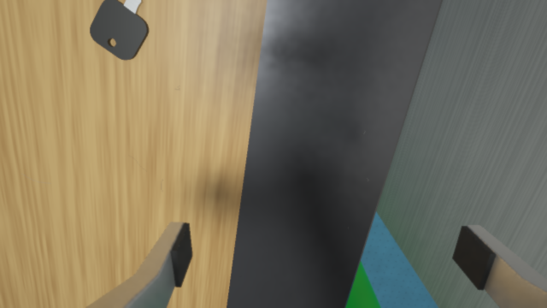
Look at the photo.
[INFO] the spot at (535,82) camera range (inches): 11.2
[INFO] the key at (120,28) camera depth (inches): 5.6
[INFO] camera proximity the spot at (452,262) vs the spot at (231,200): spot at (231,200)
